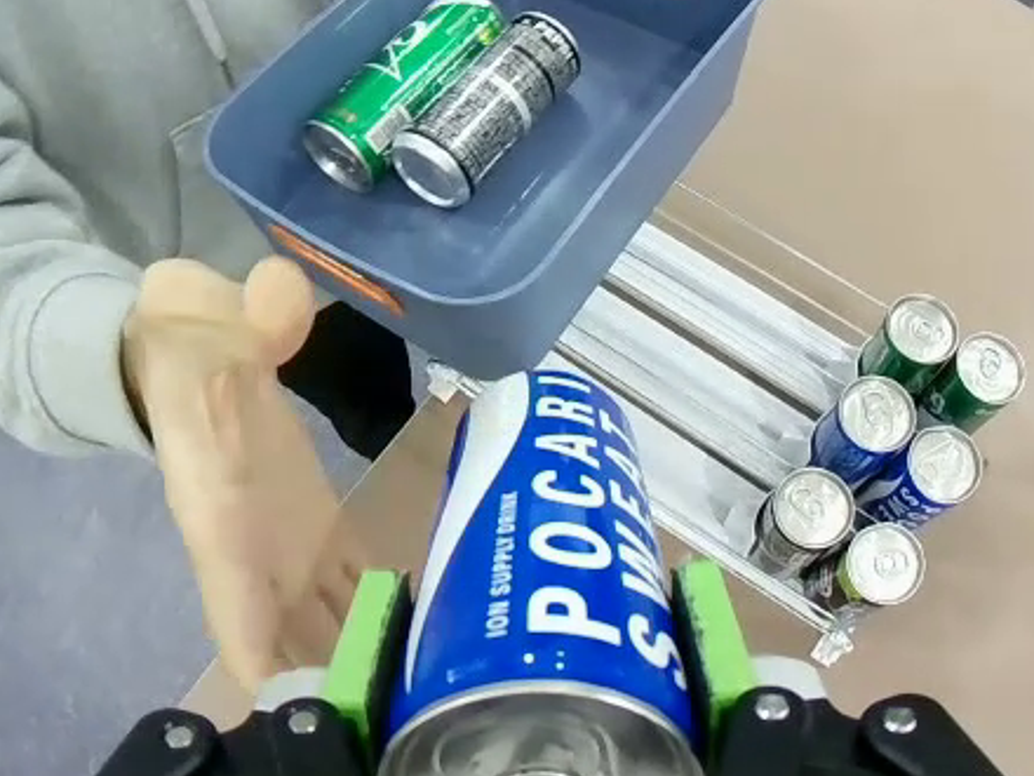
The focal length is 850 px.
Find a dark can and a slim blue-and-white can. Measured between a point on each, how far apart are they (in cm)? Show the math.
Dark can: at (497, 102), depth: about 45.9 cm
Slim blue-and-white can: at (544, 732), depth: about 10.6 cm
Gap across the image: about 18.9 cm
Depth gap = 45.9 - 10.6 = 35.3 cm
Distance = sqrt(gap across the image^2 + depth gap^2) = sqrt(18.9^2 + 35.3^2) = 40.0 cm
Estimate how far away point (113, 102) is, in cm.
45.6
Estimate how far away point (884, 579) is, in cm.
47.9
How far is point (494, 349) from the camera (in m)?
0.412
